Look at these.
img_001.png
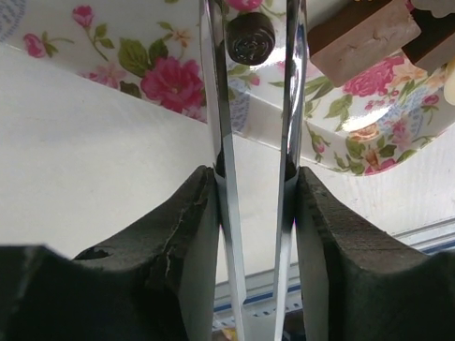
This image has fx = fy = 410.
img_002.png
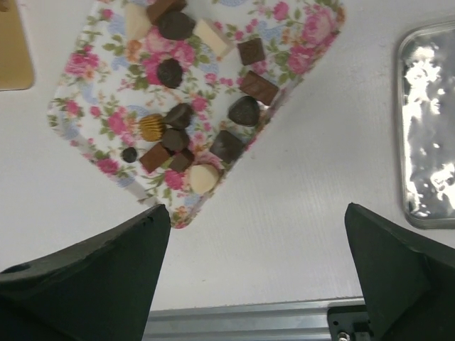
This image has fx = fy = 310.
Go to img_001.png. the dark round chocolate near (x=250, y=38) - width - 17 mm
